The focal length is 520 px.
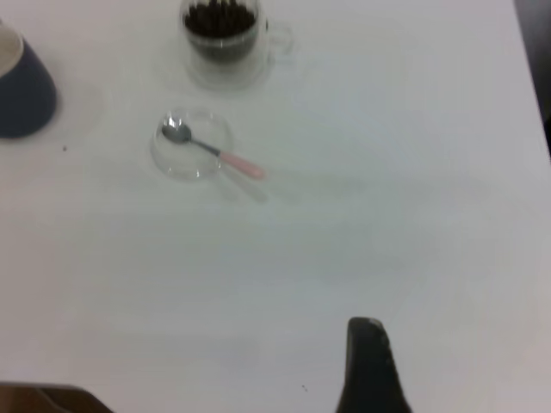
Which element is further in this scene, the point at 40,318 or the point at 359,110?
the point at 359,110

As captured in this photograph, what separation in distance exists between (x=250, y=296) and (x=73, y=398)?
16.7 centimetres

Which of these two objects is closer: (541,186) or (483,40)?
(541,186)

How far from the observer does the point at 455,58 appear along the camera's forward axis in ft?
1.934

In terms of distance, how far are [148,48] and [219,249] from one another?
0.259 metres

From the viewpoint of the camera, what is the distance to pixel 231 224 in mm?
500

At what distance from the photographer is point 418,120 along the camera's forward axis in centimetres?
55.3

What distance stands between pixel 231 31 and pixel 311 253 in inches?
9.57

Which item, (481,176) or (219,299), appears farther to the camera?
(481,176)

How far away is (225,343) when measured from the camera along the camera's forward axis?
0.450m

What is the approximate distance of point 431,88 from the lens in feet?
1.874

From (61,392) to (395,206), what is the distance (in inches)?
13.38

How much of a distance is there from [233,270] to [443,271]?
191mm

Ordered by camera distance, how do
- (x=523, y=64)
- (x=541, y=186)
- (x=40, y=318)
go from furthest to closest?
(x=523, y=64) > (x=541, y=186) > (x=40, y=318)

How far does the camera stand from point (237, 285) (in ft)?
1.553

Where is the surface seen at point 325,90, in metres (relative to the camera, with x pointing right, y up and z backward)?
(0.059, 0.131, -0.570)

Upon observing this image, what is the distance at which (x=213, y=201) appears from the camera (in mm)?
511

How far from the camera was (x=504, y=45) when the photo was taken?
59.7cm

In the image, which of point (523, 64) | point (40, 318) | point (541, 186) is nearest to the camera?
point (40, 318)

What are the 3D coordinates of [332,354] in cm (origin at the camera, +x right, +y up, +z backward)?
(5.2, -12.2, -44.6)

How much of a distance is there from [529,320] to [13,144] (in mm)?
518

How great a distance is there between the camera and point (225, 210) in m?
0.507

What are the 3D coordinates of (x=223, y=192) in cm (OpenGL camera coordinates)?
(-4.7, 1.9, -51.6)
